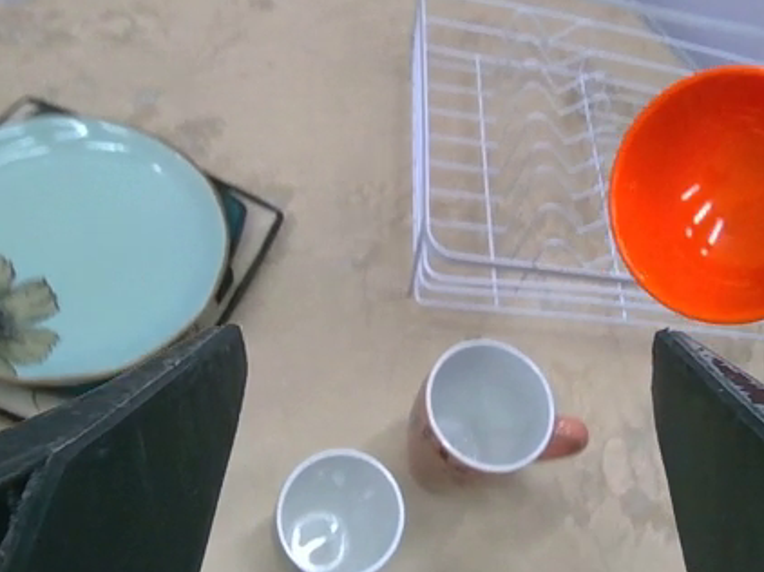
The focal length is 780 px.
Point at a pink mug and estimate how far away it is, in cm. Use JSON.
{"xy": [487, 428], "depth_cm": 53.2}
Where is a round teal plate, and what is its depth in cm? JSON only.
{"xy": [55, 238], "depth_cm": 50.9}
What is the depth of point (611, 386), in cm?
62.3
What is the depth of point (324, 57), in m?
0.72
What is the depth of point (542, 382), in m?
0.48
